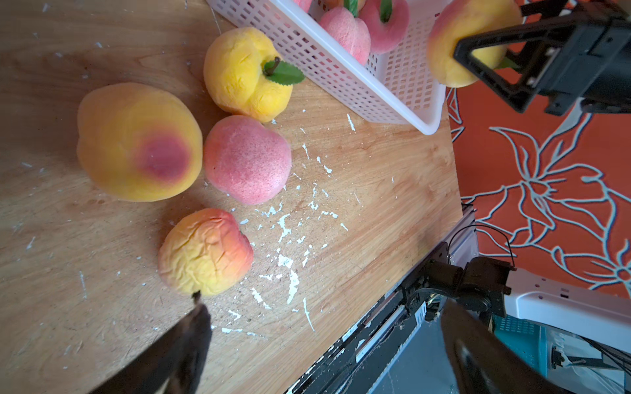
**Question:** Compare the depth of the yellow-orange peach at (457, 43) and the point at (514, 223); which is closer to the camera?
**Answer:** yellow-orange peach at (457, 43)

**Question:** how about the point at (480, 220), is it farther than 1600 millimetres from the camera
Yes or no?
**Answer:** no

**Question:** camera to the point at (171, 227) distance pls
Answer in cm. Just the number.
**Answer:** 20.9

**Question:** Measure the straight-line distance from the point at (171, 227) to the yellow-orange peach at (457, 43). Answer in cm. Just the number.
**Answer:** 32.0

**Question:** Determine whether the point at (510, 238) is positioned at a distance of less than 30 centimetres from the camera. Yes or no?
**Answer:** no

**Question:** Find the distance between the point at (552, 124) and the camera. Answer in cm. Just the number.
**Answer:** 50.3

